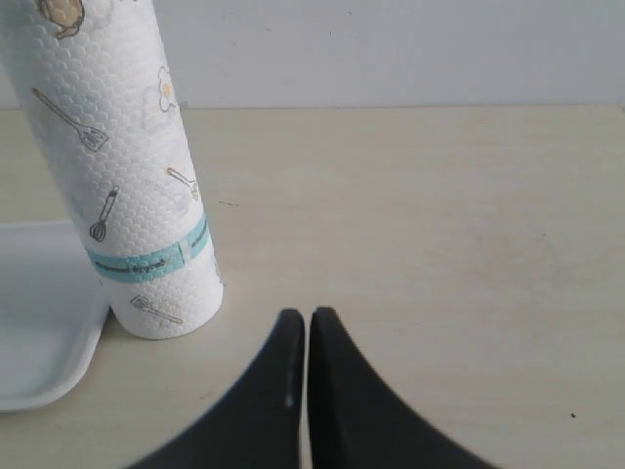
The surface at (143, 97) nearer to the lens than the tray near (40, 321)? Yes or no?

yes

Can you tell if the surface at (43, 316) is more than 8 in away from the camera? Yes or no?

yes

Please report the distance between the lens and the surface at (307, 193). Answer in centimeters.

49.5 cm

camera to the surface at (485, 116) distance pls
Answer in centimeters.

62.8 cm

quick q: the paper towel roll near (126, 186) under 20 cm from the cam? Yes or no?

no

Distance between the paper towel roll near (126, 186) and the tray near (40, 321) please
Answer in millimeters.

164 mm

